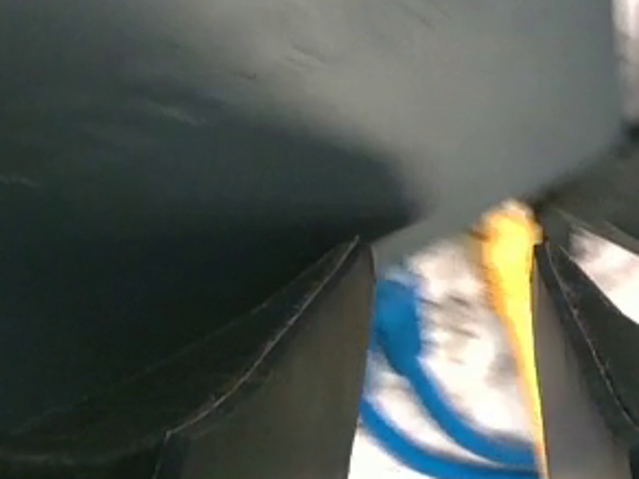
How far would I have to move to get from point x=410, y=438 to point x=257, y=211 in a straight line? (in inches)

4.0 in

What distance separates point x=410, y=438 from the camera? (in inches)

8.6 in

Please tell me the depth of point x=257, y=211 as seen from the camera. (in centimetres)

14.1 cm

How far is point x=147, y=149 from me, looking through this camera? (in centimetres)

12.8 cm

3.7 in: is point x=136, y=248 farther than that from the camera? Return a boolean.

true

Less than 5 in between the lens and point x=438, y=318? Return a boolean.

false

